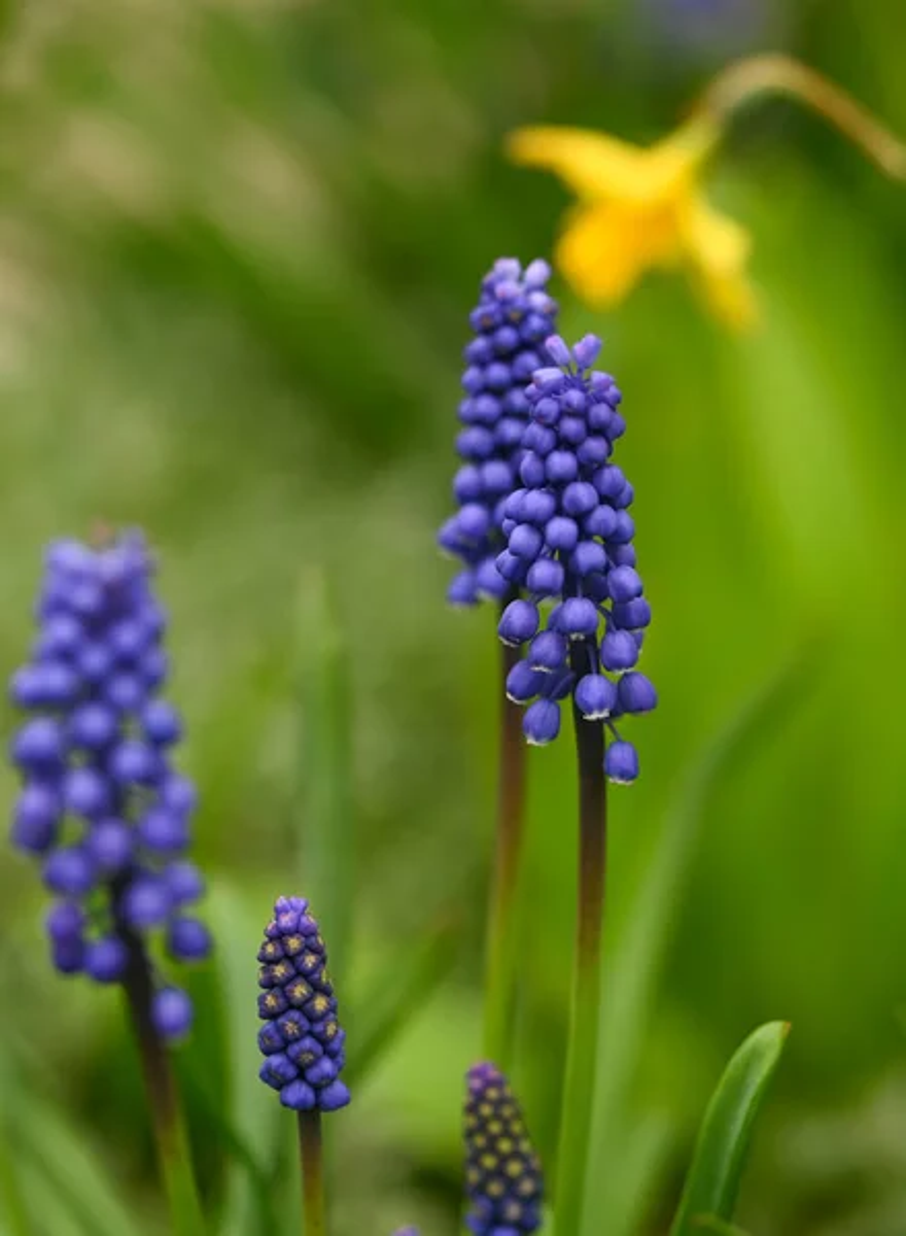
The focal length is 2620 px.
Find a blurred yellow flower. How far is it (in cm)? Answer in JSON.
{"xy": [643, 215], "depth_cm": 40.5}
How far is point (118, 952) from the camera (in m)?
0.29
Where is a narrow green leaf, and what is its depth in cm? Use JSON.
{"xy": [326, 767], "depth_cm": 34.5}
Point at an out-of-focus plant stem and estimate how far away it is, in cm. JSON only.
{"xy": [505, 878], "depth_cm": 30.6}
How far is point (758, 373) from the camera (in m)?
0.49
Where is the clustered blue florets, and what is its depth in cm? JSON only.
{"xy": [106, 773], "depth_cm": 29.2}
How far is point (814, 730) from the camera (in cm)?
45.5
